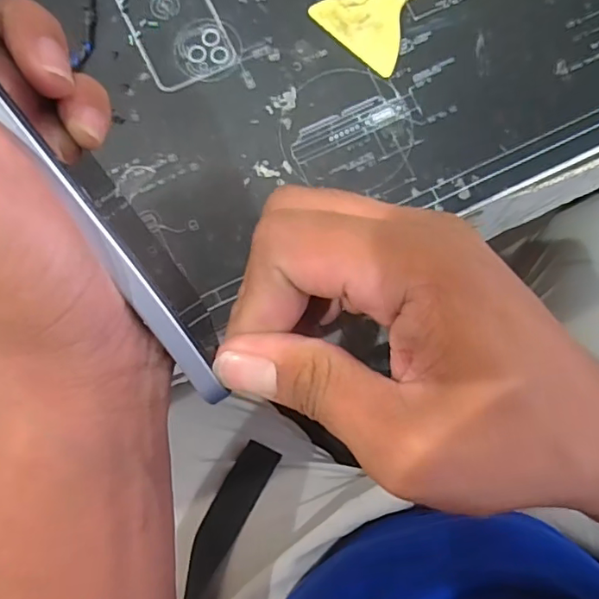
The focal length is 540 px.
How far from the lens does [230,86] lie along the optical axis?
0.316 m

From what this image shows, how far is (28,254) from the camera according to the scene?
119mm

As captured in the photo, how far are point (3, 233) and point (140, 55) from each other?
0.237m

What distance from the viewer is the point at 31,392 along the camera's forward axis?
0.135 metres

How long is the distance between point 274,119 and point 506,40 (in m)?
0.139

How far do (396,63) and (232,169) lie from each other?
4.30 inches

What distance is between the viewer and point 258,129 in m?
0.310

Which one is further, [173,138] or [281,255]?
[173,138]

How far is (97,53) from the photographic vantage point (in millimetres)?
319

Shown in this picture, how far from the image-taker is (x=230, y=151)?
307 mm

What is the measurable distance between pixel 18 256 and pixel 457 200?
236mm

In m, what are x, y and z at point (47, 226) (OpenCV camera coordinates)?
(-0.053, -0.014, 0.122)

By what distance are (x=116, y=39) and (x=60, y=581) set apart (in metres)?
0.278

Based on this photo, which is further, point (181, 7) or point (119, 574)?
point (181, 7)

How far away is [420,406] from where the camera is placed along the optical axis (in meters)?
0.136

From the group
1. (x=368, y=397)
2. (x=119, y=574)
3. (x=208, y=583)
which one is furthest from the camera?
(x=208, y=583)

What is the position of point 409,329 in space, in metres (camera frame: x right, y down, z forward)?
(0.030, 0.009, 0.141)

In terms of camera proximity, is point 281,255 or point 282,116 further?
point 282,116

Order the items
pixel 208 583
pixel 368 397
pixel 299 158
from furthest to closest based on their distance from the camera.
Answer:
pixel 208 583 → pixel 299 158 → pixel 368 397

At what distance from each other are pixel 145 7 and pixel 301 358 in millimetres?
259

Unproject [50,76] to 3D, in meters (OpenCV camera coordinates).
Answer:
(-0.070, -0.062, 0.170)

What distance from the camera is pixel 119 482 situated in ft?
0.517

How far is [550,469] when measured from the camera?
13.6 cm
